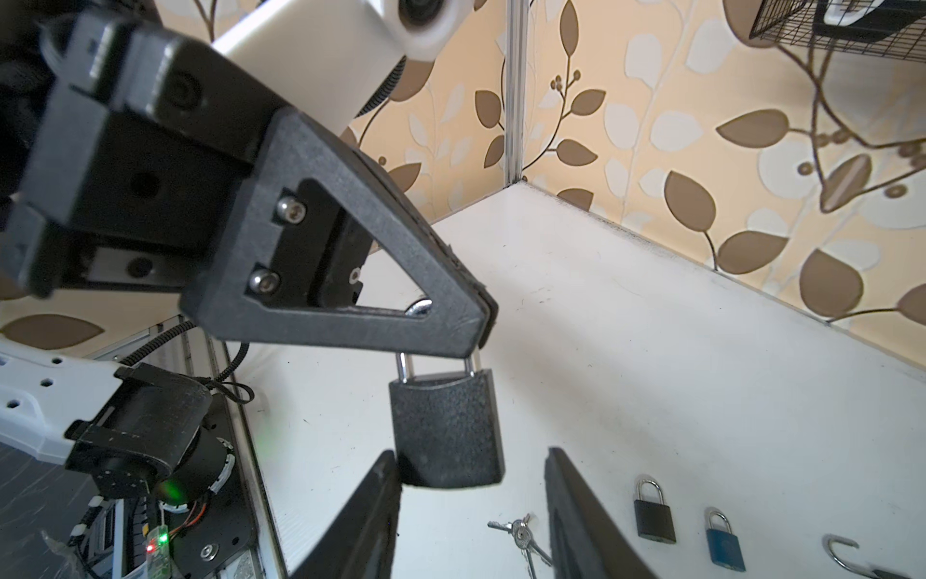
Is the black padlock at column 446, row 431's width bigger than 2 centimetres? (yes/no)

Yes

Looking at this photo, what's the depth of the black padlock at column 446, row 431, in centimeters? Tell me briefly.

Roughly 9 centimetres.

